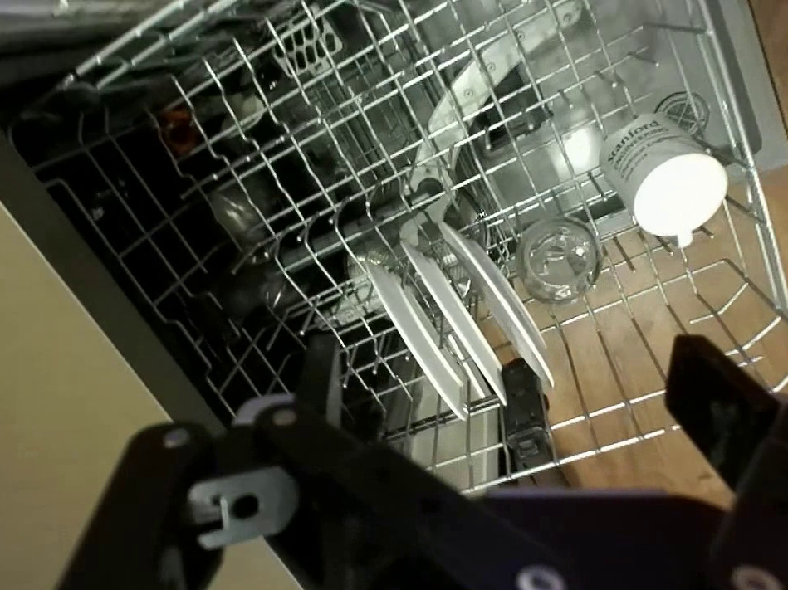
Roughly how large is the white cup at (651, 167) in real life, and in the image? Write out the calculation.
Actual span ~ 12.0 cm
Edge pixels: (614, 131), (707, 220)
Span in the image = sqrt((707 - 614)**2 + (220 - 131)**2) = 129 px
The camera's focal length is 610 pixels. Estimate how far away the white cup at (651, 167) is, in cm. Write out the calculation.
Distance = focal length * actual span / span in the image = 610 * 12.0 / 129 = 56.7 cm
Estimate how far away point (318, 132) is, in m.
0.681
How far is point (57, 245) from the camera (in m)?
0.407
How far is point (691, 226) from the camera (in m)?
0.549
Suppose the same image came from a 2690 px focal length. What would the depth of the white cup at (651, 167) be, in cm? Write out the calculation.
Distance = focal length * actual span / span in the image = 2690 * 12.0 / 129 = 250.2 cm
